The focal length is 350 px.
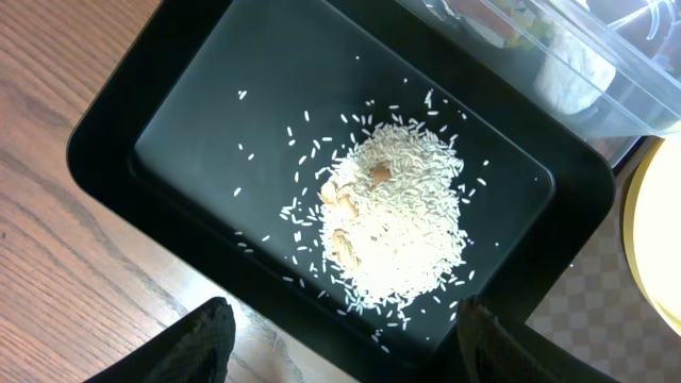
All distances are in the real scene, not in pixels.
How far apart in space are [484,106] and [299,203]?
5.26 inches

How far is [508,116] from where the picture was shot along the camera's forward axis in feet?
0.693

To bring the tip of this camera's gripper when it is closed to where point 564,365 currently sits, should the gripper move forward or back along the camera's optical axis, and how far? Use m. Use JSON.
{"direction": "back", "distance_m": 0.038}

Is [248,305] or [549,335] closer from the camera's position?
[248,305]

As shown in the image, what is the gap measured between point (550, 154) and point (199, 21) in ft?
0.768

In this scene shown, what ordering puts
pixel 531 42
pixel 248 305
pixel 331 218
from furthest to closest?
pixel 331 218 → pixel 248 305 → pixel 531 42

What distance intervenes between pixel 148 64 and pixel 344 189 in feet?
0.451

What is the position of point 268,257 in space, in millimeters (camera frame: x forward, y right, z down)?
(231, -50, 44)

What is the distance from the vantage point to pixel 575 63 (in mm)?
153

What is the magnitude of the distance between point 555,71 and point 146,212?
0.785 feet

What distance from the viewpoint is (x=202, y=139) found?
22.6 cm

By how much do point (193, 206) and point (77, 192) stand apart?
0.080 meters

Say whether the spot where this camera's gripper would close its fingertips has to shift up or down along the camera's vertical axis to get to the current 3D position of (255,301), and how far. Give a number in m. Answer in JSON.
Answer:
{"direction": "down", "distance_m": 0.030}

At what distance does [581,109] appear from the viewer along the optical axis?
0.187m

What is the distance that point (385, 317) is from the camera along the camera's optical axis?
0.235 metres

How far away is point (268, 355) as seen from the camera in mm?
239

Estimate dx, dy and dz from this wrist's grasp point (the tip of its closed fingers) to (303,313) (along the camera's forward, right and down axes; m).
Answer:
(0.126, -0.024, 0.044)

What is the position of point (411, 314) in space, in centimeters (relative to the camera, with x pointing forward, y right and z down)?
(23.6, 4.6, 8.3)

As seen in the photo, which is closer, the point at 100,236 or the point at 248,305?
the point at 248,305

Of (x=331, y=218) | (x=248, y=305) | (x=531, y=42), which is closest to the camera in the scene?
(x=531, y=42)

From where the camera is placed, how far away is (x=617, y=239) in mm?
235

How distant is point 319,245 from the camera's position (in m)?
0.230

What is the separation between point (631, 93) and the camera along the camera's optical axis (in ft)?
0.484

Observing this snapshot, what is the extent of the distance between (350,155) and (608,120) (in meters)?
0.145

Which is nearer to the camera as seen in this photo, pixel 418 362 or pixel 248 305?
pixel 248 305

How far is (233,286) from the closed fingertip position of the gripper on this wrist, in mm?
121

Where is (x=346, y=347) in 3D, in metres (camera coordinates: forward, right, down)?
(0.218, 0.002, 0.098)
